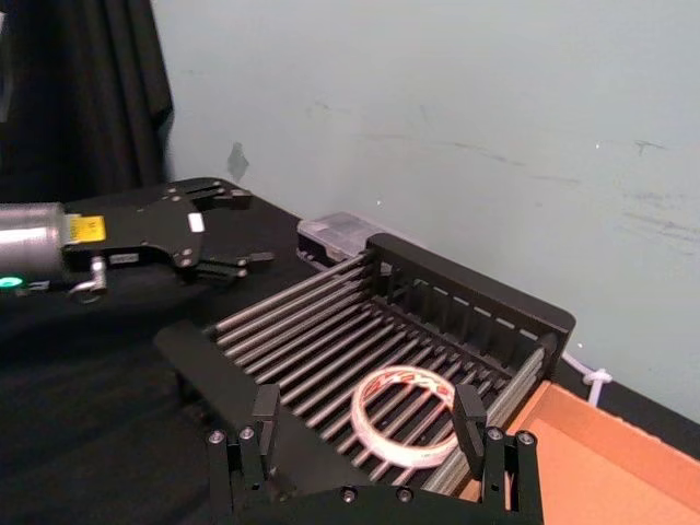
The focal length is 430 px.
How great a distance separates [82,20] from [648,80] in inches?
38.82

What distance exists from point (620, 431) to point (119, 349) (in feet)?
1.464

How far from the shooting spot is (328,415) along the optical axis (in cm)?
35.2

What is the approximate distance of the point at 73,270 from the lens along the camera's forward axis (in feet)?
1.062

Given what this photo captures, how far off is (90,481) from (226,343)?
0.130 metres

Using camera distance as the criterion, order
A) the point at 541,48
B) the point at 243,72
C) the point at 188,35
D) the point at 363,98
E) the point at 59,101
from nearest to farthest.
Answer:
the point at 541,48, the point at 363,98, the point at 243,72, the point at 188,35, the point at 59,101

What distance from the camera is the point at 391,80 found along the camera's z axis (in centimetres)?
52.0

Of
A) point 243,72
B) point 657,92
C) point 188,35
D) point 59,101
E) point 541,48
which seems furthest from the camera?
point 59,101

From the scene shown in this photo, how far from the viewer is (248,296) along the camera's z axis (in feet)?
1.679

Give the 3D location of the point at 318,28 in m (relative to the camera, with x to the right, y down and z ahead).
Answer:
(-0.046, -0.326, 0.581)

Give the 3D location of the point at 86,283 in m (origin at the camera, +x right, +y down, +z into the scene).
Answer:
(-0.194, 0.011, 0.312)

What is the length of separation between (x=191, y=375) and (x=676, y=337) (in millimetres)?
409

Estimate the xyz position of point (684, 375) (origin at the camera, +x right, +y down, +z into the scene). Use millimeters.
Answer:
(302, 97, 388)

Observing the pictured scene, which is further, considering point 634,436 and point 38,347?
point 38,347

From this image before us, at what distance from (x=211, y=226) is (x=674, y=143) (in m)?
0.584

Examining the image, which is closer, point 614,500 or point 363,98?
point 614,500

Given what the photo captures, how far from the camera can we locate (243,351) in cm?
36.6

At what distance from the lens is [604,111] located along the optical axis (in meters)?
0.369

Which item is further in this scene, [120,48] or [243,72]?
[120,48]

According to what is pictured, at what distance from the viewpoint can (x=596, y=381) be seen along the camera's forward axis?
0.396 metres

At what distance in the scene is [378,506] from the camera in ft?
0.373

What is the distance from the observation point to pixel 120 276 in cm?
53.4

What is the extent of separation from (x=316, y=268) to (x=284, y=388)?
228 millimetres
